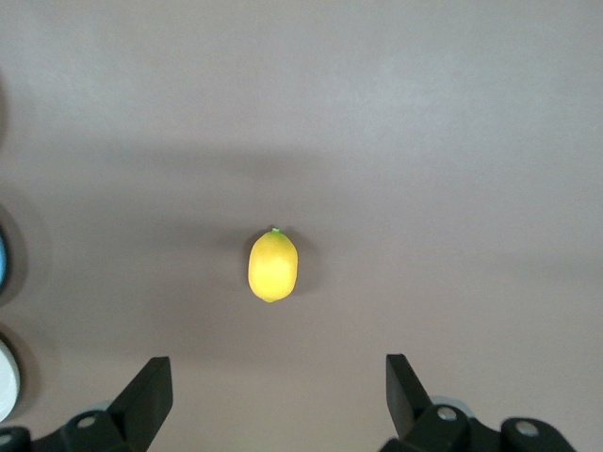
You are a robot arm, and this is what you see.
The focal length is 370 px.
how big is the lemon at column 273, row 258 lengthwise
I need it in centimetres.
9.0 cm
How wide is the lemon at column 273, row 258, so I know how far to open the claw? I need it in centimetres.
5.7 cm
